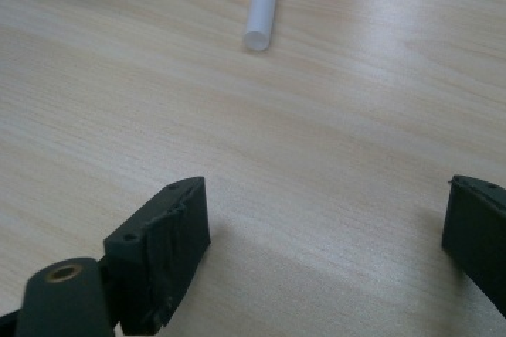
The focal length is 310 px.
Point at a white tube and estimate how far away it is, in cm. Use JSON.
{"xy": [258, 26], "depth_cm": 14.8}
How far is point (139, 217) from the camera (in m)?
0.07
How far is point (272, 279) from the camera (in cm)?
9.9
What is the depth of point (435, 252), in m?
0.10
